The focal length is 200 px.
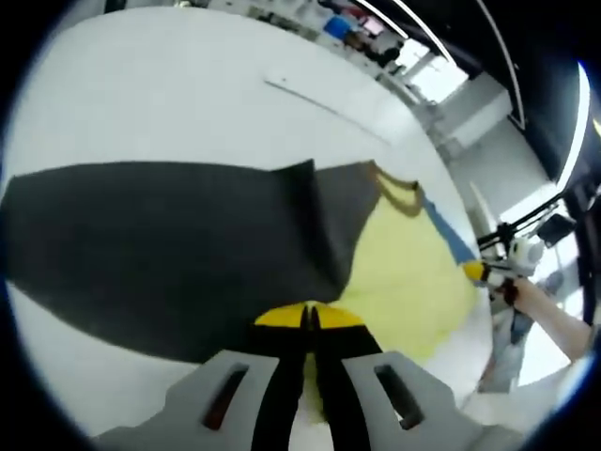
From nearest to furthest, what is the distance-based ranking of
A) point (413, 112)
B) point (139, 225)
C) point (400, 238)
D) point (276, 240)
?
point (139, 225) → point (276, 240) → point (400, 238) → point (413, 112)

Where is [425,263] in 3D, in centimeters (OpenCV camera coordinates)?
(15.7, 5.8, 23.0)

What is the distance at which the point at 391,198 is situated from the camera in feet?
0.800

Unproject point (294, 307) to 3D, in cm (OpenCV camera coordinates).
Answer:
(-0.8, 5.0, 10.6)

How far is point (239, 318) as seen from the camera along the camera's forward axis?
0.322 ft

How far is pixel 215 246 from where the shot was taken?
0.109 metres

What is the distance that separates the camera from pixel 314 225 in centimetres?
15.1

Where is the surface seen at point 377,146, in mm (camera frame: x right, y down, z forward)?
(117, -127, 310)

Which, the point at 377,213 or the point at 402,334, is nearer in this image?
the point at 402,334

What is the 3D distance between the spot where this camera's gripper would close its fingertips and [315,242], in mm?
41

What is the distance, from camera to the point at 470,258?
38.2 centimetres

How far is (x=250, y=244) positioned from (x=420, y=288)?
0.638 feet

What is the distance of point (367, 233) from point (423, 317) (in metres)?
0.121

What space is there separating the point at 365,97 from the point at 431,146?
44.1 centimetres

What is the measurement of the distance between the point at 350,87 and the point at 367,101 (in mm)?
57

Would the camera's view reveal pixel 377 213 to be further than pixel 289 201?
Yes

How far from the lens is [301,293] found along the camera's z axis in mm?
125

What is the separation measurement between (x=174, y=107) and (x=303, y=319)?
20.2 centimetres

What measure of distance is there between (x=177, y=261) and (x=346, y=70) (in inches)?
27.71

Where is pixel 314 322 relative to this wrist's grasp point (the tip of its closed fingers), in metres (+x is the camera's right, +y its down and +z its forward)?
(0.006, 0.004, -0.028)

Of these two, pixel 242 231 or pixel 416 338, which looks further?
pixel 416 338

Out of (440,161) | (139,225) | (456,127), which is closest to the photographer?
(139,225)

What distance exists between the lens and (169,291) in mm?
83

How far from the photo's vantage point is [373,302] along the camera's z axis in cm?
15.0

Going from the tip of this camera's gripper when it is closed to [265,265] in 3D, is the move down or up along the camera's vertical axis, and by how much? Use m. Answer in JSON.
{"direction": "up", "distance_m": 0.022}

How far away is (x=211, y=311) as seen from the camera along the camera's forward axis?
91 mm

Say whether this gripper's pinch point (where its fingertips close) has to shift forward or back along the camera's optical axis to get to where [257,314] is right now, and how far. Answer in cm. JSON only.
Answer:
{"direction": "back", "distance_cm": 2.0}
